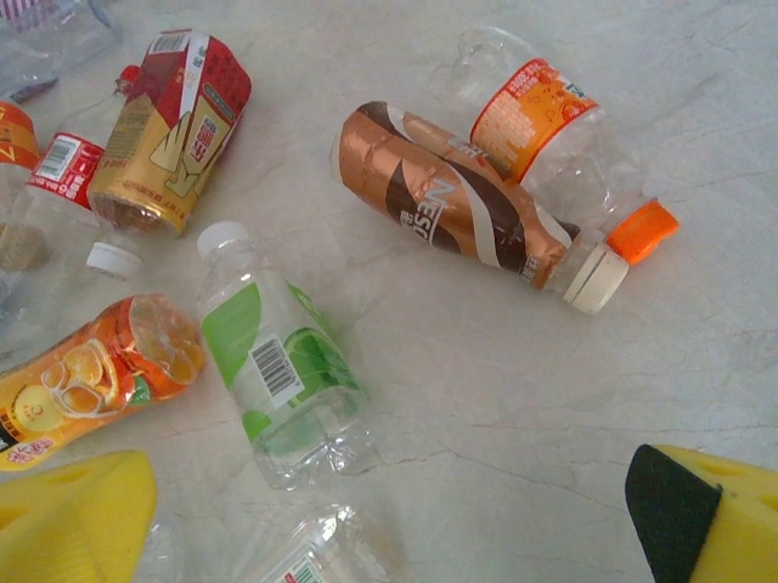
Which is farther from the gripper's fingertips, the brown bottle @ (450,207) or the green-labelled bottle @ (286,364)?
The brown bottle
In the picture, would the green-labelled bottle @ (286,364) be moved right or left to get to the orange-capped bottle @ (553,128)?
Right
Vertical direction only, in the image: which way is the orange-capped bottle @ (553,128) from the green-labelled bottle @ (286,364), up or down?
Up
